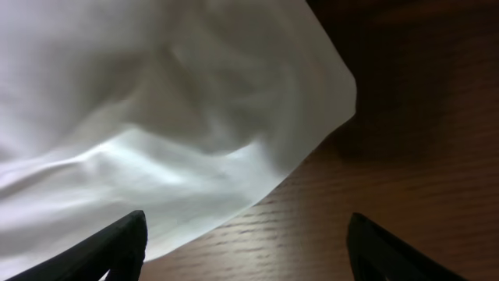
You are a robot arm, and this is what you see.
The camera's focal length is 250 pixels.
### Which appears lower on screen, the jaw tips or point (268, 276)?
point (268, 276)

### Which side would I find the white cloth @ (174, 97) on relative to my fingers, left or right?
left

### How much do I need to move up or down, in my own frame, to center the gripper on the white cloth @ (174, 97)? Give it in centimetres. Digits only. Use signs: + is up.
+4.2

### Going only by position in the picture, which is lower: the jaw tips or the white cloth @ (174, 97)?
the jaw tips

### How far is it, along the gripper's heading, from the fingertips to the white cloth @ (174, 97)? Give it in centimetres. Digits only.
3.5

